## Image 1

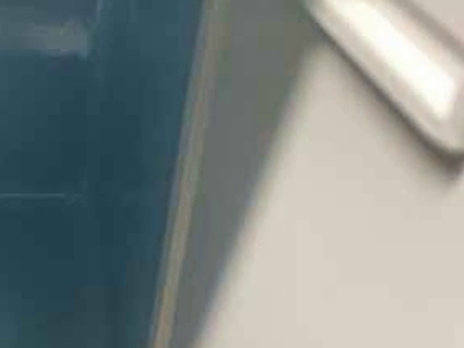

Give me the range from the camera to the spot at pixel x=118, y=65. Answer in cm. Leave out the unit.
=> 22.9
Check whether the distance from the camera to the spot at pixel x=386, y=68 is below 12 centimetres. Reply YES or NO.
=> YES
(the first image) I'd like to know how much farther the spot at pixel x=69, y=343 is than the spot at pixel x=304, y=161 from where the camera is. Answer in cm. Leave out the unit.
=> 13.8
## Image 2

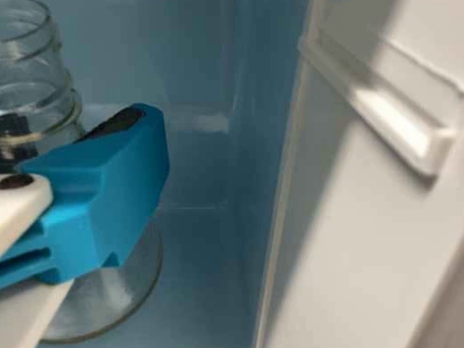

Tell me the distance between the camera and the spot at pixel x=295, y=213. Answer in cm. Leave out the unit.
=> 13.2
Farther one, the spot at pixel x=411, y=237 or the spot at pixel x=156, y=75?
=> spot at pixel x=156, y=75
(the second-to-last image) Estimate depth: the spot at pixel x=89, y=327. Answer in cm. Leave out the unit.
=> 23.9
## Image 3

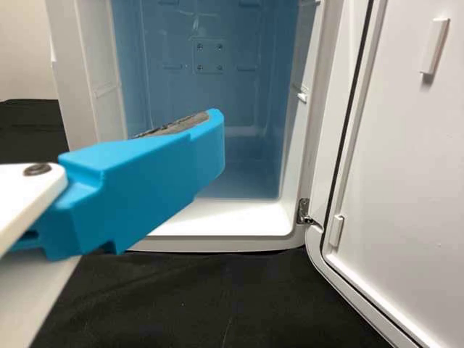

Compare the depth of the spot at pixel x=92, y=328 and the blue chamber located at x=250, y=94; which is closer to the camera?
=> spot at pixel x=92, y=328
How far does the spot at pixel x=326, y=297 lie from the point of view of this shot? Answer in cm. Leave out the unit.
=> 33.0
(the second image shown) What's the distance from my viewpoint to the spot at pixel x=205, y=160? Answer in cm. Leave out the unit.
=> 28.2
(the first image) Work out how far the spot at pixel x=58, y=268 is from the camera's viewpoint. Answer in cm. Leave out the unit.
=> 25.9
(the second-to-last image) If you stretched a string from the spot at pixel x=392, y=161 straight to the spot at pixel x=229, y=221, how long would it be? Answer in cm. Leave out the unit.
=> 21.7
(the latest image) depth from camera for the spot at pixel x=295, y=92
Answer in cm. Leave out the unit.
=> 36.1
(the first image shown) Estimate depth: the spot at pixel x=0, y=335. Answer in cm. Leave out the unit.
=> 23.0
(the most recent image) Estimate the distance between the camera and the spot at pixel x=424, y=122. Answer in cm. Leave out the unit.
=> 22.3
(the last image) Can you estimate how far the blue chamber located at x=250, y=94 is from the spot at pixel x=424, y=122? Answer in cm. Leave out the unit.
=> 31.9
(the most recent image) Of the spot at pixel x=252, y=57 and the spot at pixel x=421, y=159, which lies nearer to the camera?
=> spot at pixel x=421, y=159
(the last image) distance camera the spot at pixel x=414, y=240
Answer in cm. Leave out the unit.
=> 24.6
